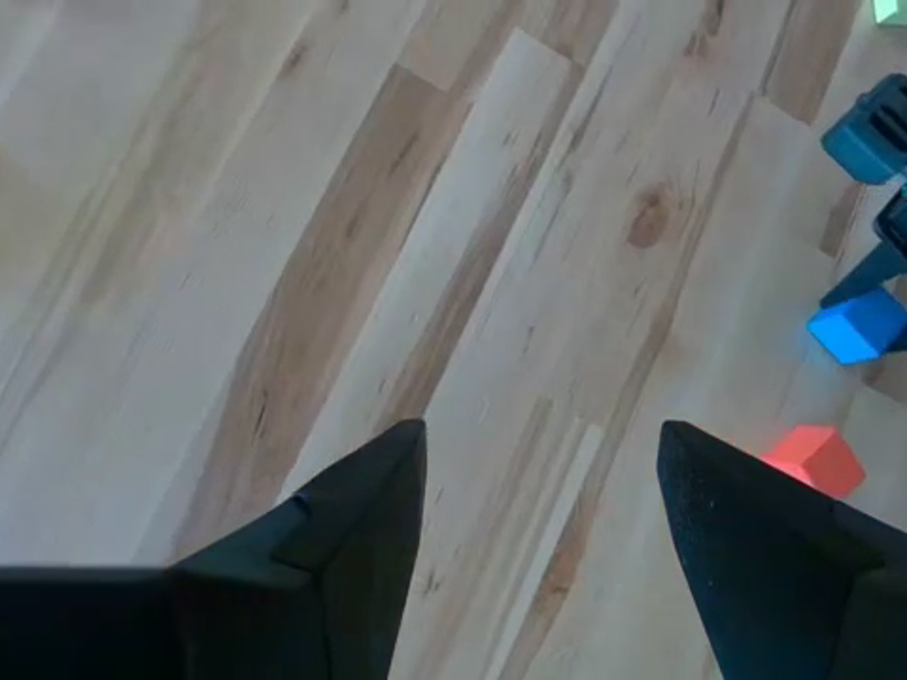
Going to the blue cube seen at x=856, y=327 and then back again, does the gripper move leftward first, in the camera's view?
No

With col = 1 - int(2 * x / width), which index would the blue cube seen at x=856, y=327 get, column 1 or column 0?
Column 0

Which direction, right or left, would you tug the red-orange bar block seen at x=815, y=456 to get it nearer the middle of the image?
Left

